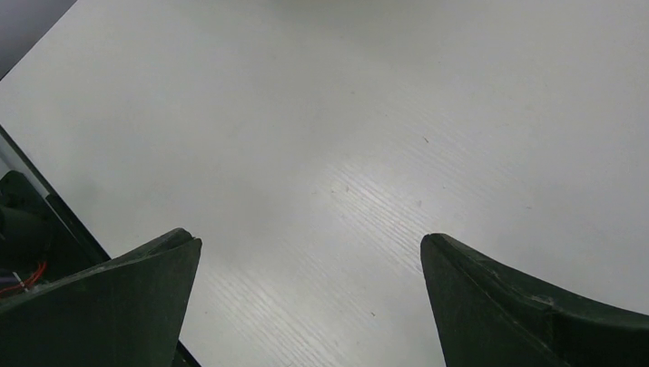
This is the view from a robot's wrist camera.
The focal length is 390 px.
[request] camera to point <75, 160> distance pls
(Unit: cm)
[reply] 46.0 centimeters
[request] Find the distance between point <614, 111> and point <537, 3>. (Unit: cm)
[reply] 13.3 centimeters
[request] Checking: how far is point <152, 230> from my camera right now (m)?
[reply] 0.412 meters
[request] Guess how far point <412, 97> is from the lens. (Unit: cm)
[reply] 39.6 centimeters
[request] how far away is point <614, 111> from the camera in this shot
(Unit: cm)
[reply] 35.3 centimeters
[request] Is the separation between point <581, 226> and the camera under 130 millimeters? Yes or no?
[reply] no
